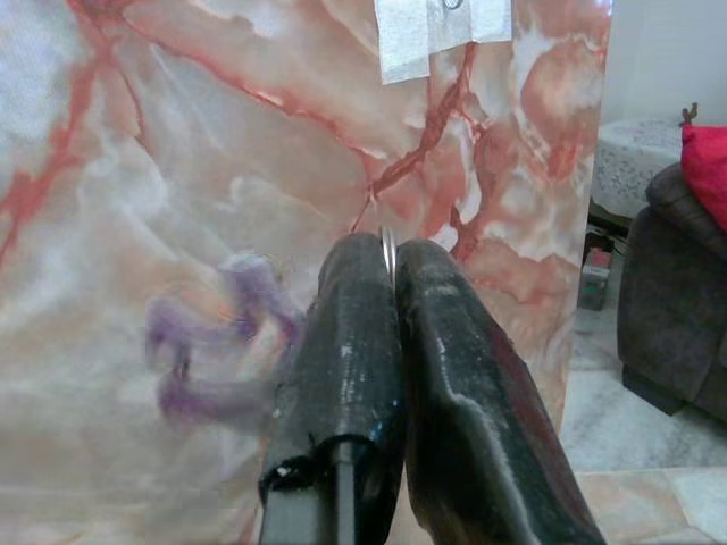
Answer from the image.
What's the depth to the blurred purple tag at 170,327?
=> 21.7 cm
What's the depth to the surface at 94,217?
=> 18.4 cm
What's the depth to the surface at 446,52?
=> 25.0 cm
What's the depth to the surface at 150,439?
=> 23.4 cm
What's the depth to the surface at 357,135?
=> 23.8 cm
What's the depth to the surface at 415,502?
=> 6.6 cm
